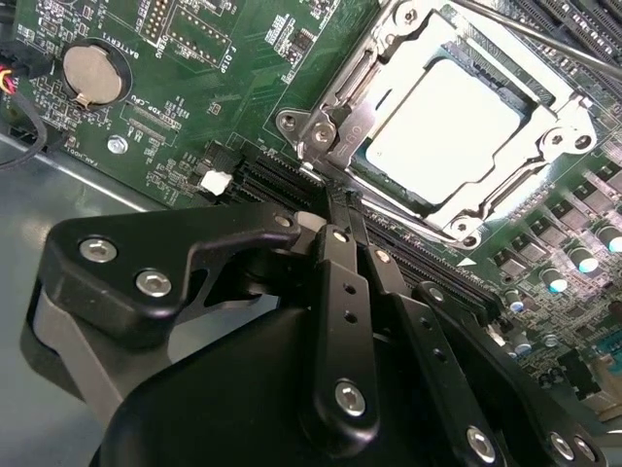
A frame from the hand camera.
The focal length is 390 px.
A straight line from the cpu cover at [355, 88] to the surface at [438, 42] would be 3 centimeters long.
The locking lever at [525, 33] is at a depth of 12 centimeters.
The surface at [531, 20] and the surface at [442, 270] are 10 centimeters apart.
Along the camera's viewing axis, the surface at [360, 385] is 7 centimeters out.
